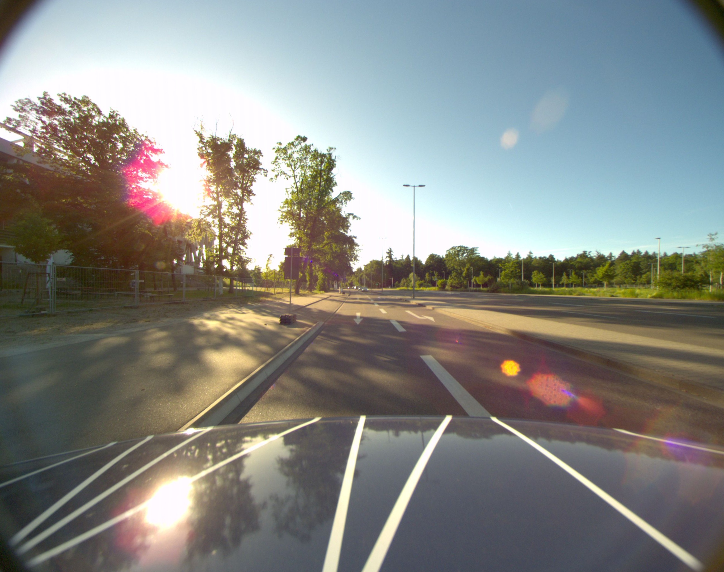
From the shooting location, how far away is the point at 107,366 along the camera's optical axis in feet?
15.8

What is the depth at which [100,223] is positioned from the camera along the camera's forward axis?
21946mm

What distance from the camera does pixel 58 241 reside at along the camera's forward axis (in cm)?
1365

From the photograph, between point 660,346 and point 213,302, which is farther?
point 213,302

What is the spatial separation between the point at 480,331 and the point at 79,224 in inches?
1406

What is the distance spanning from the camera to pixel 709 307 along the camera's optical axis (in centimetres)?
1479

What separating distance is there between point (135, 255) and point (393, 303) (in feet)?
84.5

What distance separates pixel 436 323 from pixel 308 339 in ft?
17.9

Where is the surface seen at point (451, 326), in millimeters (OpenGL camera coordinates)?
(3466, -1467, -10001)

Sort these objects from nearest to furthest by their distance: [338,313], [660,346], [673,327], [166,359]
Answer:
[166,359], [660,346], [673,327], [338,313]

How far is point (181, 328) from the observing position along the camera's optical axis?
9008mm

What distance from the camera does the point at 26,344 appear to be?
20.3 feet

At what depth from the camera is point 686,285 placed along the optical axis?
66.6 feet

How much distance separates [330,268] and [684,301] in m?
53.1

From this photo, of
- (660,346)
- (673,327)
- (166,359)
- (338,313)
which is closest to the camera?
(166,359)

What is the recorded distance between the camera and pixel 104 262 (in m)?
26.5

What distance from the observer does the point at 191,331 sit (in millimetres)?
8433

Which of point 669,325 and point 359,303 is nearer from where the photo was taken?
point 669,325

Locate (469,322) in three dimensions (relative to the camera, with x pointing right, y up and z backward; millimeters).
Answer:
(4273, -1342, -10215)

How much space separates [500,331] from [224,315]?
12.2 m

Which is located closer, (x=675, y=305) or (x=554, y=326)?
(x=554, y=326)

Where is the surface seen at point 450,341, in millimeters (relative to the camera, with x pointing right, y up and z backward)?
(2498, -1525, -7298)

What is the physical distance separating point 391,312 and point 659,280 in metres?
24.9
